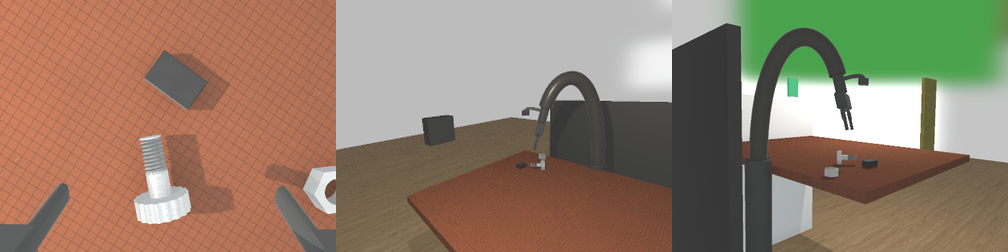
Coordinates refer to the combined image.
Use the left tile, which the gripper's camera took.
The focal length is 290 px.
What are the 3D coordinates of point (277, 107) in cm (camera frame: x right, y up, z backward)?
(10.5, 1.8, -28.0)

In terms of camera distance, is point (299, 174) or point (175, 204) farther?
point (299, 174)

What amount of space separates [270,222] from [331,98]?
13.5cm

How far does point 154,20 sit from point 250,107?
0.400 ft

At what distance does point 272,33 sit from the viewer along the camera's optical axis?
277 mm

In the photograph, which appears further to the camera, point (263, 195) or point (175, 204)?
point (263, 195)

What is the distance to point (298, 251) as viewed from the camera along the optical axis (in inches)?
11.31

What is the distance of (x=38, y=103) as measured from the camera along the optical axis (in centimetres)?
26.9

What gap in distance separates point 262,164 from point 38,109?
0.22 meters

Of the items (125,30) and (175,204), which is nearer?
(175,204)

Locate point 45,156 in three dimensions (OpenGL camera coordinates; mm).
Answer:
(-114, -28, -271)

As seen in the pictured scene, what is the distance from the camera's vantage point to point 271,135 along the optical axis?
0.922 feet

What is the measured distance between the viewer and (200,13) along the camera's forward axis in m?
0.27

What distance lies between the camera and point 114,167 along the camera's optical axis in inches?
10.81

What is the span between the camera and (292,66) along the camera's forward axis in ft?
0.92

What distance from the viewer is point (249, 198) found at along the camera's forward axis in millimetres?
283

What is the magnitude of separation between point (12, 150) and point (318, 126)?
29.3cm
